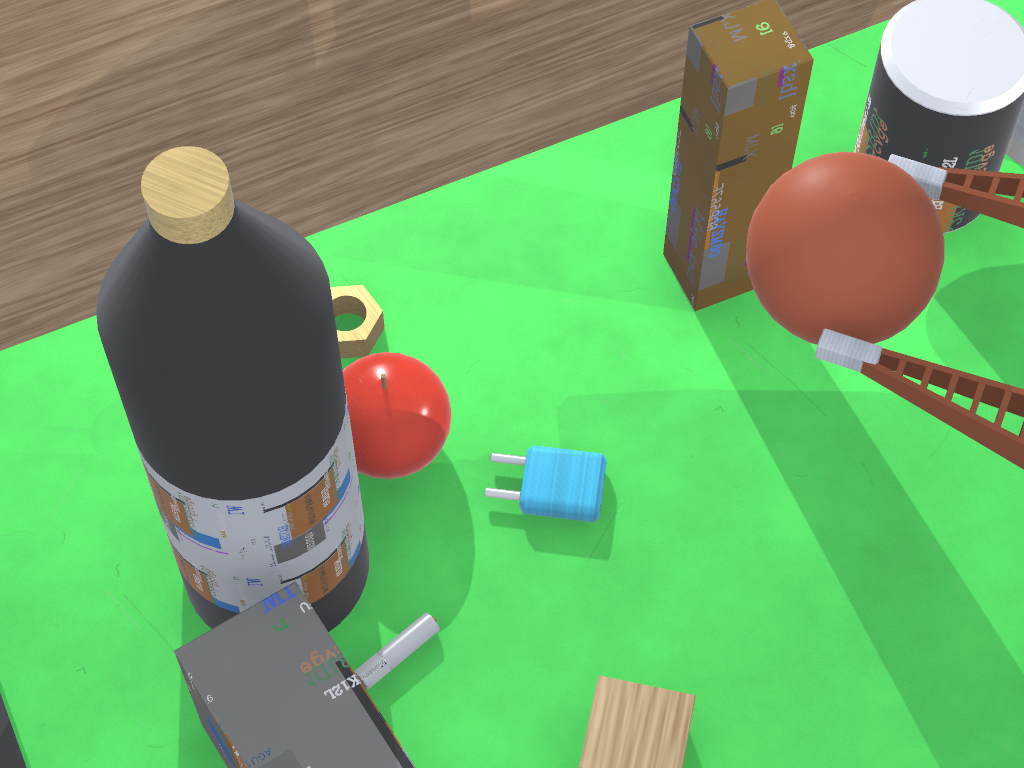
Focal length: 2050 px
How far into the scene is the ball @ x=845, y=248, counting from the camera, in cm? Just the number.
66.3
which is deeper the bottle @ x=236, y=395 or the box @ x=731, y=143
box
Along the viewing direction, how far away is the spot at pixel x=389, y=696, in cm? Just the number.
93.6
what is distance between the spot at pixel x=866, y=655 and the bottle @ x=236, y=395
Measure in cm. Just the number.
35.4
Report the point-to-point distance between the spot at pixel x=389, y=696 and the plug @ x=557, y=483. Measure in cm. Just the number.
12.9
distance from camera to the plug @ x=557, y=483, in cm? Just the number.
97.4
